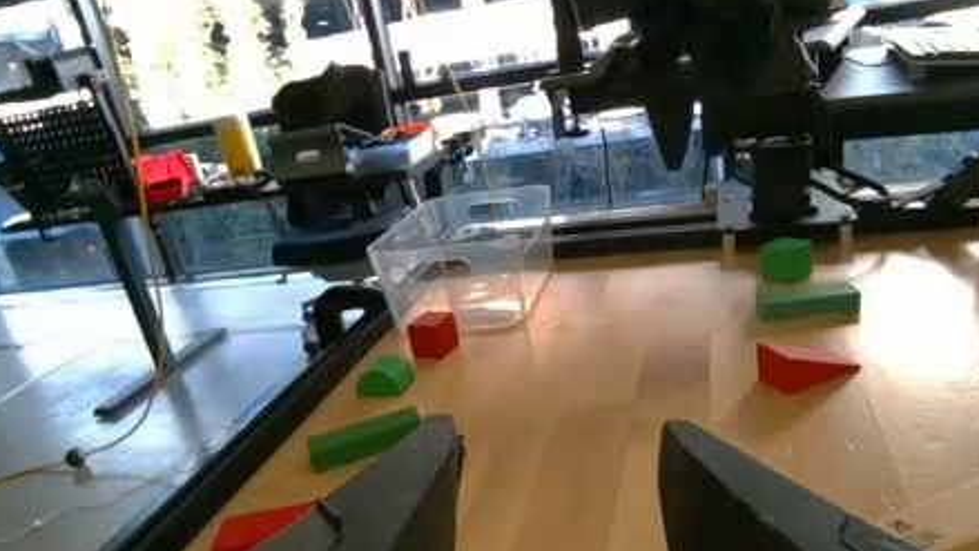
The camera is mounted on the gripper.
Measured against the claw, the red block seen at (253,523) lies left.
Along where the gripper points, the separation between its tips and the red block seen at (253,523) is 9.5 in.
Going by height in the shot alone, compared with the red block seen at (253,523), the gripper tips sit higher.
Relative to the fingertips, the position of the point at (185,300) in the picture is higher.
